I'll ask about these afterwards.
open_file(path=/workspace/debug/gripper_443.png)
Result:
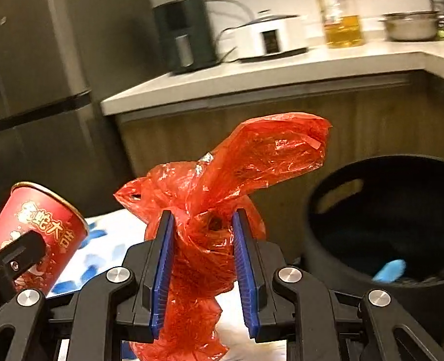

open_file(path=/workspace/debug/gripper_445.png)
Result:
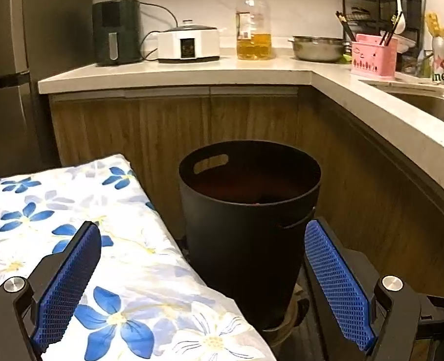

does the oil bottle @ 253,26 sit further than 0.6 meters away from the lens Yes
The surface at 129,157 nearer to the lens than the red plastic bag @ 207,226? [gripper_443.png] No
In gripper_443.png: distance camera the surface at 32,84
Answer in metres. 0.782
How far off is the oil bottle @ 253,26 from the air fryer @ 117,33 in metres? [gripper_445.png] 0.586
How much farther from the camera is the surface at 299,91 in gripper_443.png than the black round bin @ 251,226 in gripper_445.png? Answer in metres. 0.379
